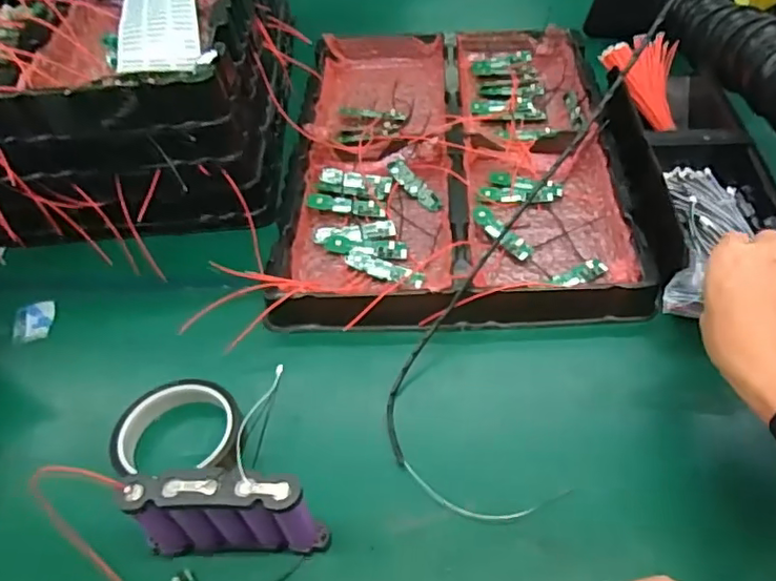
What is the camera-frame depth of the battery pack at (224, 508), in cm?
38.5
